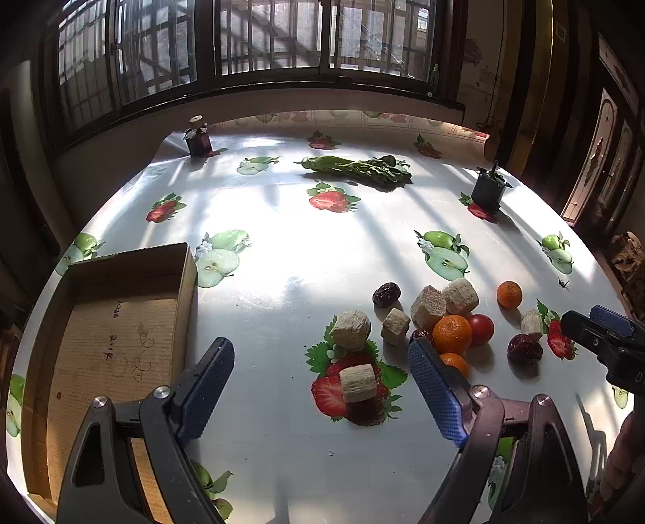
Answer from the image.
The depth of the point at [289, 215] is 315 mm.
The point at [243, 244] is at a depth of 275 mm.
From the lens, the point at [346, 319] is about 183 mm away.
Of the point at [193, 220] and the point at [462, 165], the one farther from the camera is the point at [462, 165].
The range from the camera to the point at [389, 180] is 388 mm.
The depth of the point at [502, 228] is 329 mm.
